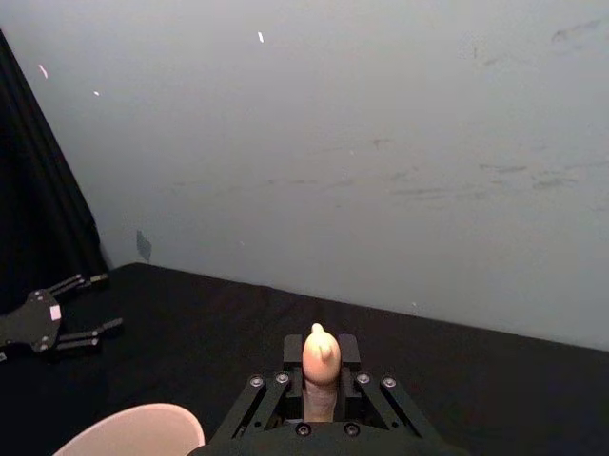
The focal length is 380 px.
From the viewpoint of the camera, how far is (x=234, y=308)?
573 millimetres

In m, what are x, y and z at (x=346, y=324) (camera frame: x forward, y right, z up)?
(0.471, 0.056, -0.121)

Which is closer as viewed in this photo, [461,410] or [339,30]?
[461,410]

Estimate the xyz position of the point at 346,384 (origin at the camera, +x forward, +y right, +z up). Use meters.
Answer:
(0.138, 0.016, -0.058)

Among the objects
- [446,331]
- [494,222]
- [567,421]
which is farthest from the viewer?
[446,331]

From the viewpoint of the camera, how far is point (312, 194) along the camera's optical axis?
0.492 metres

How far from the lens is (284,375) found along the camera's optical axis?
0.452 ft

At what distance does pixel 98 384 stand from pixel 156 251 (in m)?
0.368

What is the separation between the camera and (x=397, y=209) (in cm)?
42.8

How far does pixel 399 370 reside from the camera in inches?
14.99

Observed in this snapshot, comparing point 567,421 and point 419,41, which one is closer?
point 567,421

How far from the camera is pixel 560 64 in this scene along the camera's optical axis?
0.959ft

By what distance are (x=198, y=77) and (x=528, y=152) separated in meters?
0.427

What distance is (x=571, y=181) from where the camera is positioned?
1.049ft

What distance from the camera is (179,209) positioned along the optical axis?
69.1 cm

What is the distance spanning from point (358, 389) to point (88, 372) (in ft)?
1.648

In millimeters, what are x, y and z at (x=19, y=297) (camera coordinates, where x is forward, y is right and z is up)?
(880, -670, -165)

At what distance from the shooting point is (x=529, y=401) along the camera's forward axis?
31.7cm

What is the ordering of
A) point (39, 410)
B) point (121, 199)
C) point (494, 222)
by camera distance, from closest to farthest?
point (494, 222) → point (39, 410) → point (121, 199)

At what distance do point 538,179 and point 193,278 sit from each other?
23.03 inches

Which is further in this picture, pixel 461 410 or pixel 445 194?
pixel 445 194

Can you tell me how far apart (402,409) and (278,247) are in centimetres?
45.7

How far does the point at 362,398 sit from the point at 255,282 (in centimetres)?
52.0
